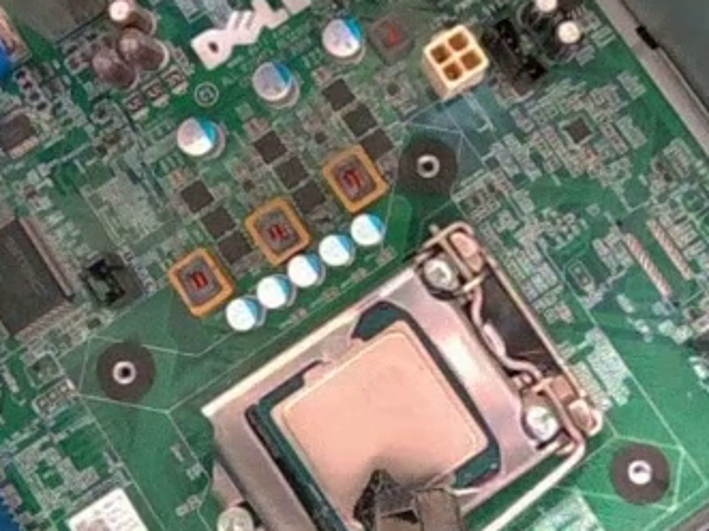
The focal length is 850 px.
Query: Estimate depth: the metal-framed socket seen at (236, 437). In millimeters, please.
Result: Approximately 174 mm.
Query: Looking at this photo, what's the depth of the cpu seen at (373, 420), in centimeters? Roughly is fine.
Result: Depth: 17 cm.
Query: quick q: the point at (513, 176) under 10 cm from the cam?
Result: no
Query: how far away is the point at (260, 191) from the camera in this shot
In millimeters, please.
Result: 179 mm or so.
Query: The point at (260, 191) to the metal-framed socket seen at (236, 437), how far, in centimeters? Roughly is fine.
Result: Estimated: 5 cm.
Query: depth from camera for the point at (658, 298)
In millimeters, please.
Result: Somewhere near 177 mm.
